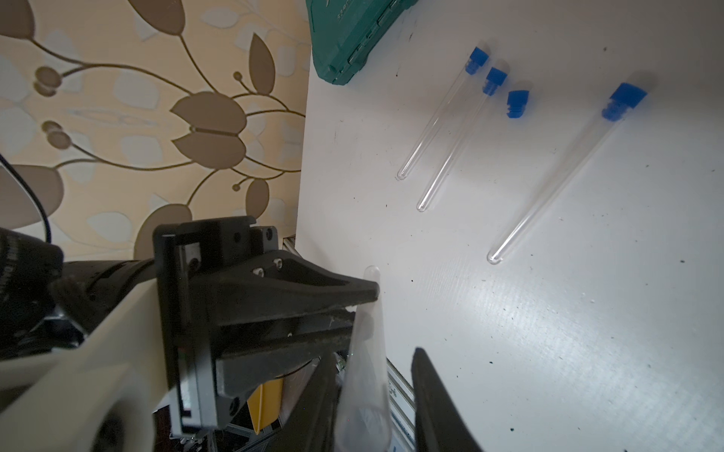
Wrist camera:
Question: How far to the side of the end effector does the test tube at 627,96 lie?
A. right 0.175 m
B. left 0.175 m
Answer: A

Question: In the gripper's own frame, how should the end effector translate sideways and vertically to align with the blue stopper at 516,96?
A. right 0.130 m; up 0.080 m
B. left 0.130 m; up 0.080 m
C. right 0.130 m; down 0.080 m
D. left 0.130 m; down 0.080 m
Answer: A

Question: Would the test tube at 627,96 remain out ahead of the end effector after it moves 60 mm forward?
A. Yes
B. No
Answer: A

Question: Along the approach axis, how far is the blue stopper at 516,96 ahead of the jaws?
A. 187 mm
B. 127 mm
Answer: A

